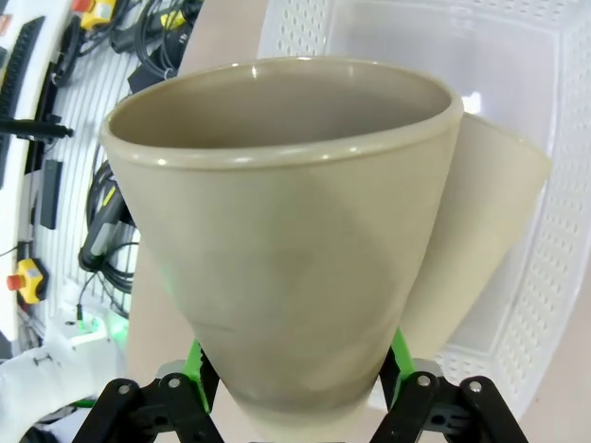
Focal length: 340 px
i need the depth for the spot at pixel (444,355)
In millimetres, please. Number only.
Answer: 240
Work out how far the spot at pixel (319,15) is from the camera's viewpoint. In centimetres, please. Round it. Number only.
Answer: 26
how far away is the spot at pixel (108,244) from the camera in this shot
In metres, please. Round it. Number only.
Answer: 0.52
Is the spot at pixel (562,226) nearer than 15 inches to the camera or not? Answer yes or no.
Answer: yes
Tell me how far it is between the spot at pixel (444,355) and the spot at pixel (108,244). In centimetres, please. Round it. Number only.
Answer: 52
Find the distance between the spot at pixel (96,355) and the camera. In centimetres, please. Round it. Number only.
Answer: 51
